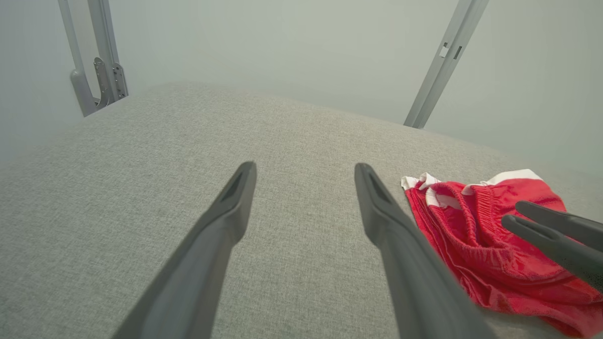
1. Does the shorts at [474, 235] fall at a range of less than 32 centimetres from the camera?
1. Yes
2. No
1
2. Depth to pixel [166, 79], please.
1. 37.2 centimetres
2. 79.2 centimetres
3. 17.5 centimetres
2
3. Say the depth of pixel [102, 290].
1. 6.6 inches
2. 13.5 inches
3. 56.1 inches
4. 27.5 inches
1
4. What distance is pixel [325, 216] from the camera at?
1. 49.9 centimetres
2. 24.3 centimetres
2
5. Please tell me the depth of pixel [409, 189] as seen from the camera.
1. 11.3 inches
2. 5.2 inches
1
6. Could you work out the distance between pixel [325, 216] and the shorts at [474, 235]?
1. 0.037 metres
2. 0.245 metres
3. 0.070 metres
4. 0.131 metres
4
